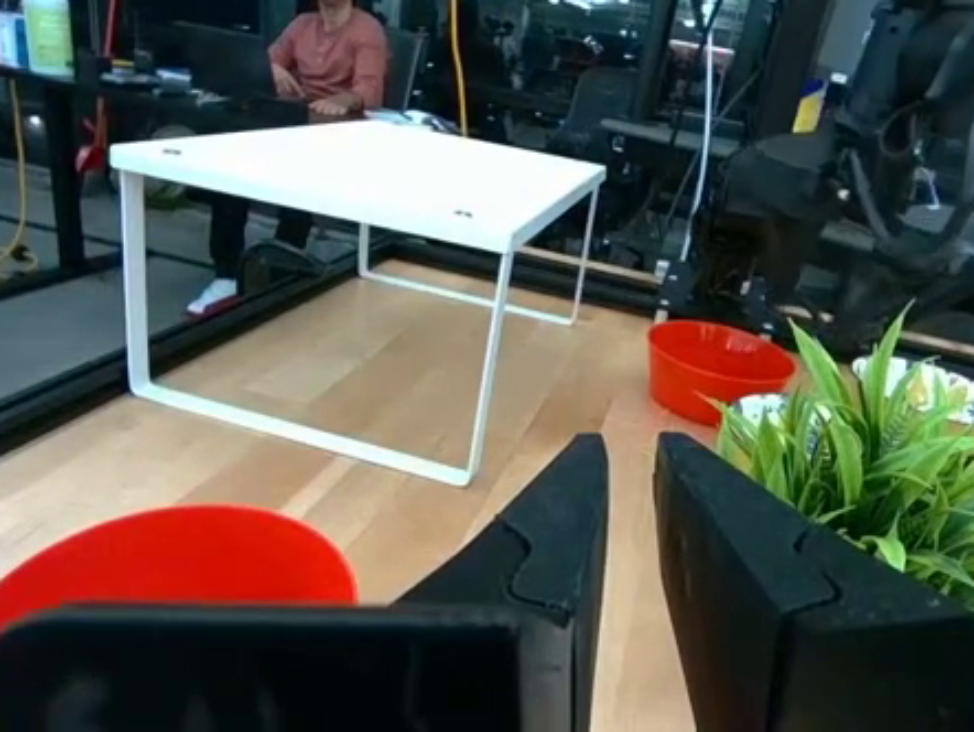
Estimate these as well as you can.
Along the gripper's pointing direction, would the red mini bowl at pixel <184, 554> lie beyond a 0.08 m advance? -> Yep
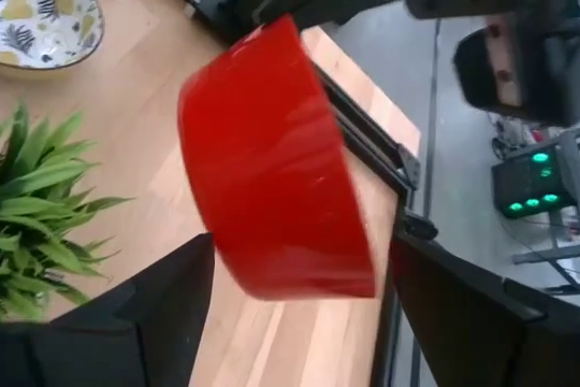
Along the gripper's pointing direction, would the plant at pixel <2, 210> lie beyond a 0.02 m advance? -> Yep
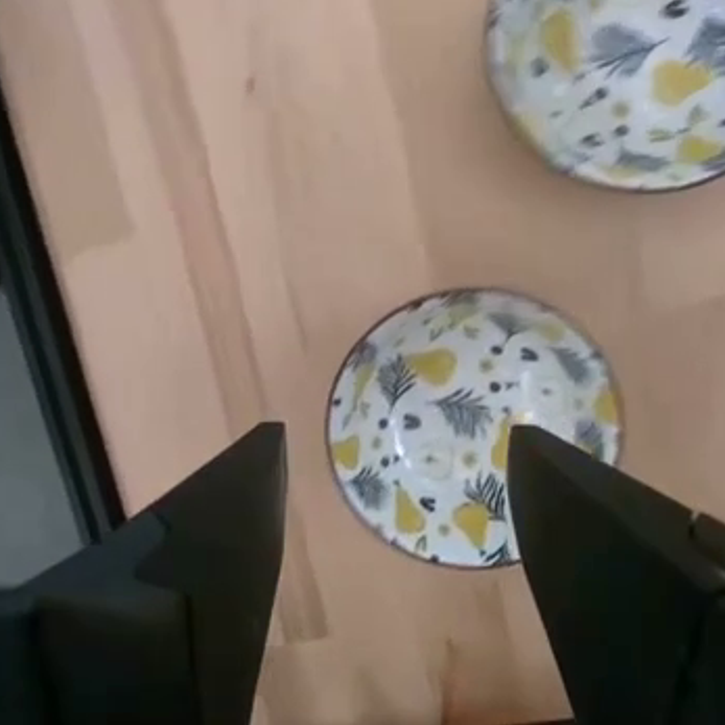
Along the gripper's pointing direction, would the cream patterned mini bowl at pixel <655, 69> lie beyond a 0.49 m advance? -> Nope
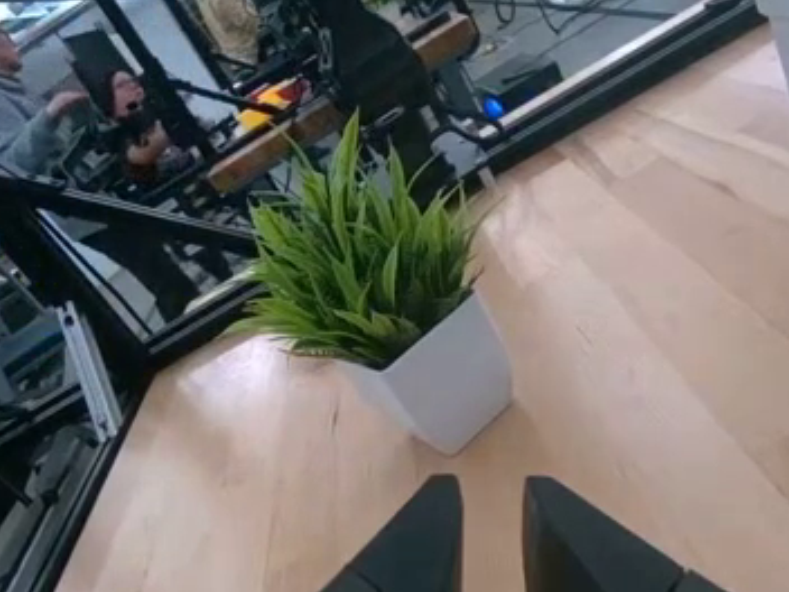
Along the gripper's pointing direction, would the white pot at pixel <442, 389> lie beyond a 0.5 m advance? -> Nope
